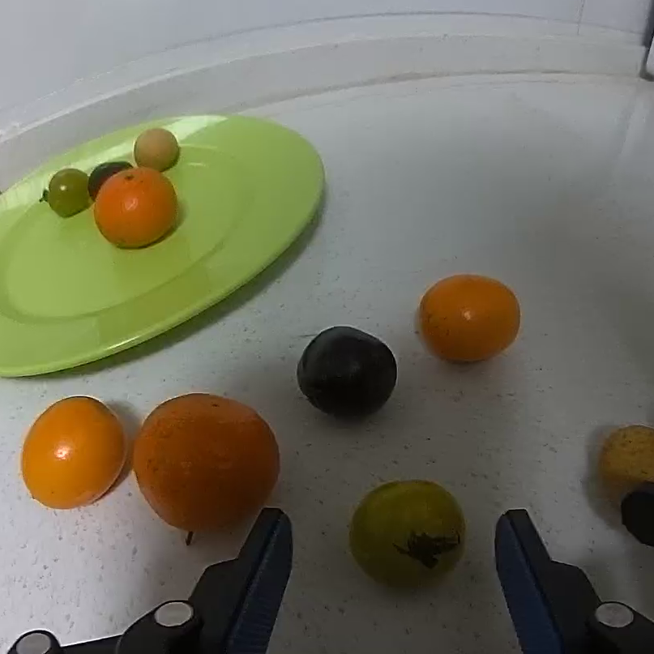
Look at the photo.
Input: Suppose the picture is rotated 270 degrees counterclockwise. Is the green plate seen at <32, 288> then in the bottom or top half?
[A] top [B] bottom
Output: [A]
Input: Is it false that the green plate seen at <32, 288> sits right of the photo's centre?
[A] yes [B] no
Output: [A]
